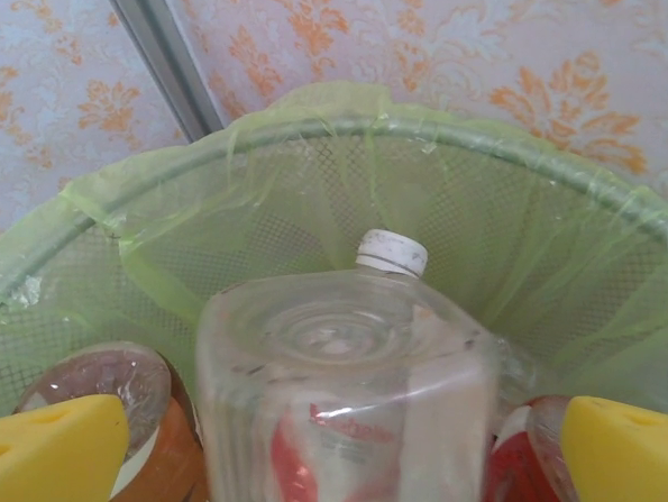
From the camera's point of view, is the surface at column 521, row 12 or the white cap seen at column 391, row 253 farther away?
the white cap seen at column 391, row 253
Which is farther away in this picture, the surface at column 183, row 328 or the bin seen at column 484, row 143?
the surface at column 183, row 328
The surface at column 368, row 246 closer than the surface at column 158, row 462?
no
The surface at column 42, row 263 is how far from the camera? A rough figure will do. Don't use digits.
six inches
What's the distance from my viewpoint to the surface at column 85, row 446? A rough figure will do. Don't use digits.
three inches
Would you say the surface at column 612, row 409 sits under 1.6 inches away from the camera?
no
